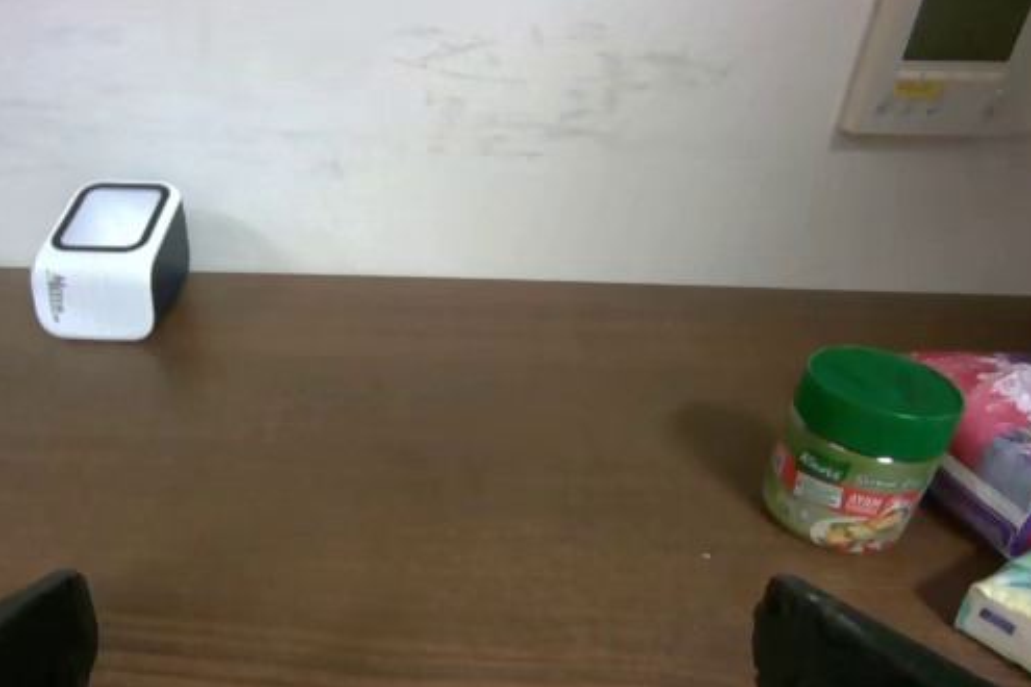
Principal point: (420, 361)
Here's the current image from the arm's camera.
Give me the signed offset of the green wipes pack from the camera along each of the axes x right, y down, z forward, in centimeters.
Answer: (24.3, 10.1, 26.9)
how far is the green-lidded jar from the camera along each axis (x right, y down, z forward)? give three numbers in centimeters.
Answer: (20.1, 2.0, 29.5)
